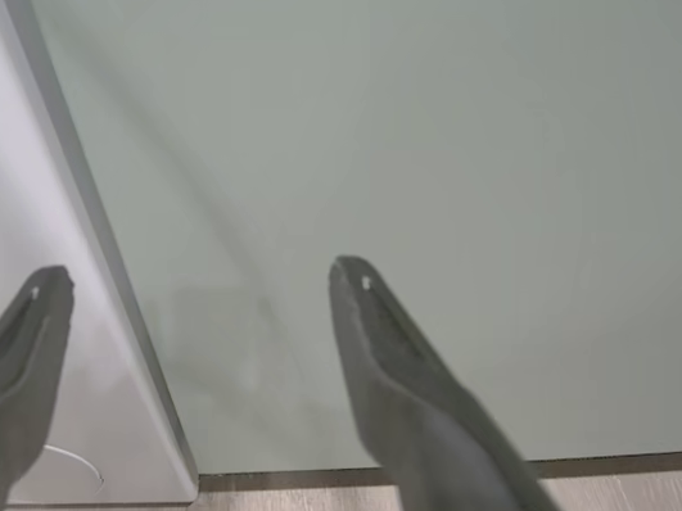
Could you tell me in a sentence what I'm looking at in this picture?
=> Two dark grey gripper fingers are spread in front of a smooth, pale grey-green panel, with a glossy whitish surface on the left and a strip of light wood-like surface along the bottom.
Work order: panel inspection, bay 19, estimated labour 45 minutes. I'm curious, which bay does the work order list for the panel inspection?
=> The work order lists bay 19.
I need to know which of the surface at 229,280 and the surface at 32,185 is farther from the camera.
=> surface at 229,280
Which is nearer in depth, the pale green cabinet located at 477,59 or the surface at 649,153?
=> pale green cabinet located at 477,59
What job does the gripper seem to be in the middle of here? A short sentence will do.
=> The open gripper seems to be moving near a flat panel, but the exact task isn't clear.
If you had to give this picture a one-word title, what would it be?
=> Gripper
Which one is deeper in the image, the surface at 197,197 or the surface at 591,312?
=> surface at 591,312
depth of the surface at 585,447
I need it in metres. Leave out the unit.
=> 0.432
